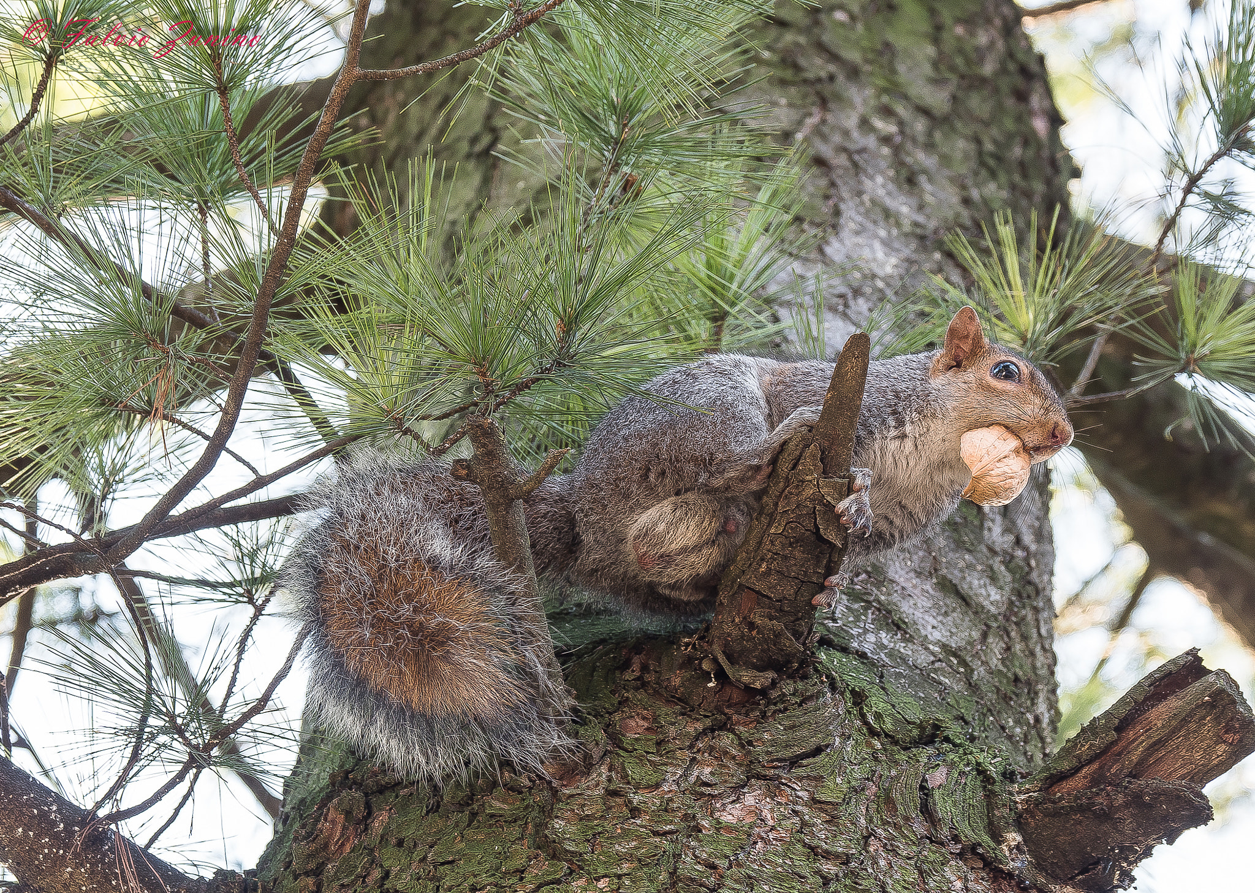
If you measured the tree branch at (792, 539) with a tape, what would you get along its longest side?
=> Around 14.6 centimetres, longest side.
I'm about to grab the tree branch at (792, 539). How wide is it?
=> roughly 3.8 centimetres
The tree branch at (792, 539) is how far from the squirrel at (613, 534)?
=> It comes to 10.9 centimetres.
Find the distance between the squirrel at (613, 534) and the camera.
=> Roughly 61.2 centimetres.
